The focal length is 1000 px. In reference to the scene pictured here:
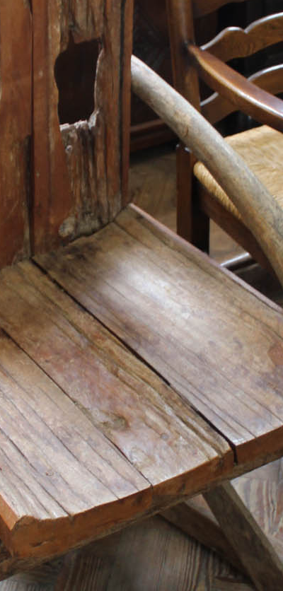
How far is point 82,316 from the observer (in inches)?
55.3

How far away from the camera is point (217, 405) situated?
1.25m

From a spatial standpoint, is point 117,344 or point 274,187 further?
point 274,187

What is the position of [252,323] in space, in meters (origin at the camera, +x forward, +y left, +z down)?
(1.38, -0.15, 0.04)

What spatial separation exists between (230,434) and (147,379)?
0.14 metres

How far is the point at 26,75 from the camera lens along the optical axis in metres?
1.40

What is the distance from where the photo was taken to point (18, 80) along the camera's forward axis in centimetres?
139

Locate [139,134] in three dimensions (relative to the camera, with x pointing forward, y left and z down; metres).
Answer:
(2.62, 0.00, -0.42)

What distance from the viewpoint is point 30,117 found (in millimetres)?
1429

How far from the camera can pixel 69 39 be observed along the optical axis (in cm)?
149

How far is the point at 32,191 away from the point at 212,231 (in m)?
1.06

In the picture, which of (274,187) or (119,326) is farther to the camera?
(274,187)

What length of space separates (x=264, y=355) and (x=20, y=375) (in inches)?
12.4

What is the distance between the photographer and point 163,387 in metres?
1.28

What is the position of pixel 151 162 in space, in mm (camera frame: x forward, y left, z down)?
(2787, -27, -372)

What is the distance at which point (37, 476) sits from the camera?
1142mm

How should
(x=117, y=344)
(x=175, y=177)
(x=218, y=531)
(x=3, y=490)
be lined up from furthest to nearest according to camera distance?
(x=175, y=177), (x=218, y=531), (x=117, y=344), (x=3, y=490)

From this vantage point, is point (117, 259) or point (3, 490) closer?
point (3, 490)

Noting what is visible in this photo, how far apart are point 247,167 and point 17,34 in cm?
37

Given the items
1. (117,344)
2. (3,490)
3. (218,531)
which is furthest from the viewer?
(218,531)

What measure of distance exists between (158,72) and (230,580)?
1.37m

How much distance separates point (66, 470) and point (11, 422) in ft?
0.36

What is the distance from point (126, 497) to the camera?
1118mm
